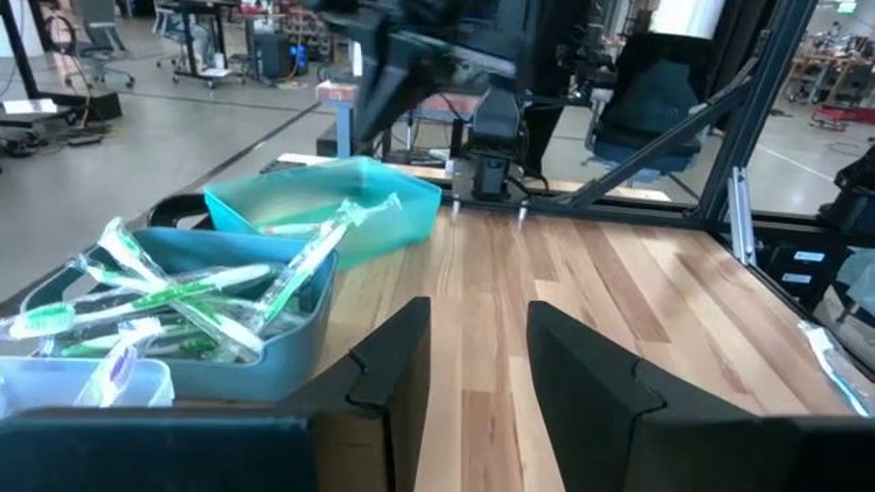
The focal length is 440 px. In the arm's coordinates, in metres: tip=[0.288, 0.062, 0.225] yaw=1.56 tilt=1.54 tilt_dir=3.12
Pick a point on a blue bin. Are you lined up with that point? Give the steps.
Blue bin: pixel (183, 250)
Spot straight below the gripper: below the image
Gap right in the image ≈ -0.250 m
Gap up in the image ≈ 0.295 m
Image right, in the arm's axes = (cos(yaw), sin(yaw)) = (cos(1.56), sin(1.56)) = (0.011, 1.000)
Image up, in the arm's axes = (-sin(yaw), cos(yaw)) = (-1.000, 0.011)
Move = gap right * image right + gap up * image up = -0.250 * (0.011, 1.000) + 0.295 * (-1.000, 0.011) = (-0.298, -0.247) m
Goal = tip + move = (0.288, 0.062) + (-0.298, -0.247) = (-0.010, -0.185) m
Length of the move = sqrt((-0.298)^2 + (-0.247)^2) = 0.387 m
Lined up (within 0.02 m)? 0.387 >= 0.02, so no
